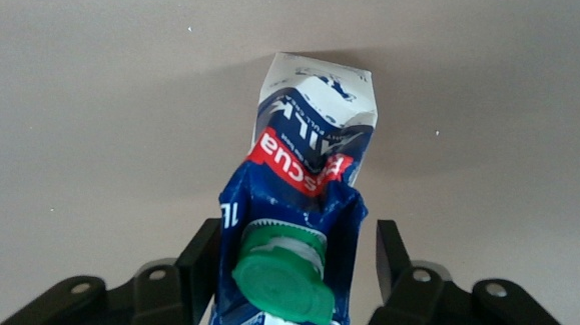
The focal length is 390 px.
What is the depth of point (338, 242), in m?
0.145
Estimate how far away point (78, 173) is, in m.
0.348
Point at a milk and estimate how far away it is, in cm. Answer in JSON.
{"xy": [310, 142], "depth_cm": 17.7}
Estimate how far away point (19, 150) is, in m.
0.340
